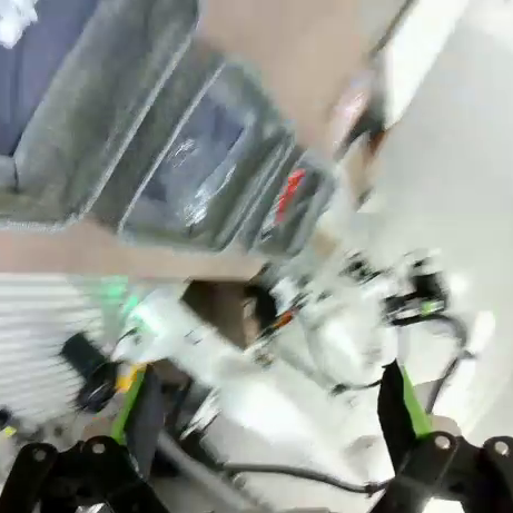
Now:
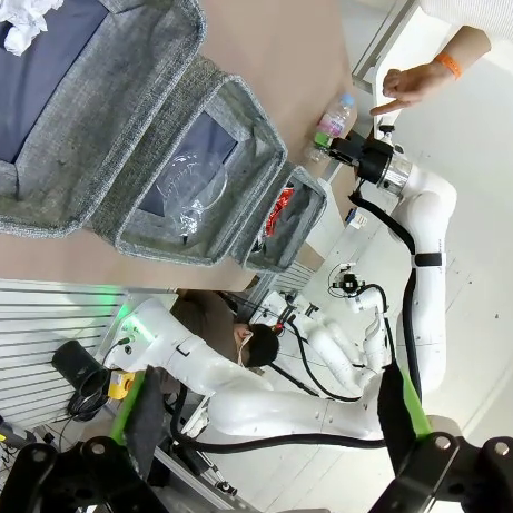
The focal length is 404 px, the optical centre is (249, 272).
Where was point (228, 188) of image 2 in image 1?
[235, 175]
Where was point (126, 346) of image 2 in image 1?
[135, 337]
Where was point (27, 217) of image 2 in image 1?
[25, 211]
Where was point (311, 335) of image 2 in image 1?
[320, 323]
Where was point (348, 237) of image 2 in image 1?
[361, 222]
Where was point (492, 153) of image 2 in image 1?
[502, 135]
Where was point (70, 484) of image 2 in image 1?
on the gripper
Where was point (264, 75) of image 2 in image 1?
[267, 59]
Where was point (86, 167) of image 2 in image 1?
[85, 157]
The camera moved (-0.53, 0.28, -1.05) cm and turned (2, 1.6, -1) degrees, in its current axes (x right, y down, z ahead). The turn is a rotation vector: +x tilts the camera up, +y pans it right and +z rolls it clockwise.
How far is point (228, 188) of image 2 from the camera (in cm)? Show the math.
Same point in image 1: (235, 175)
Lens distortion: small
With the camera's turn undone = (235, 175) rotated by (-2, -1.6, 1) degrees = (225, 189)
Parallax in x = 225 - 228 = -3 px, too small to triangulate
Depth ≈ 64.3 cm
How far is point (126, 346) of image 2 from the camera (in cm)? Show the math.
Same point in image 1: (135, 337)
Lens distortion: too large to triangulate
Depth ≈ 93.4 cm
